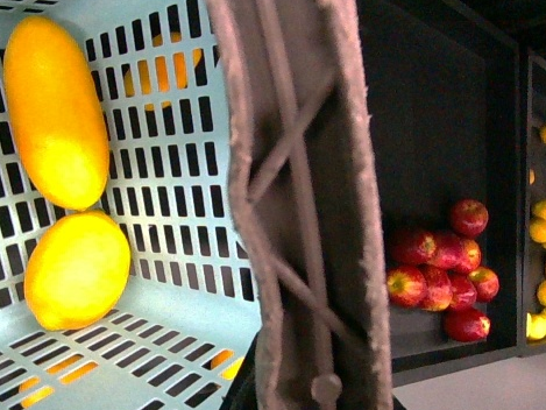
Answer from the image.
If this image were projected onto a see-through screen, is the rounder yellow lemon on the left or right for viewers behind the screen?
right
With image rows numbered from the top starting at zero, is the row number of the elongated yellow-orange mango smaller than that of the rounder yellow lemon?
yes
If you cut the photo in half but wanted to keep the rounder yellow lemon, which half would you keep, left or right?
left
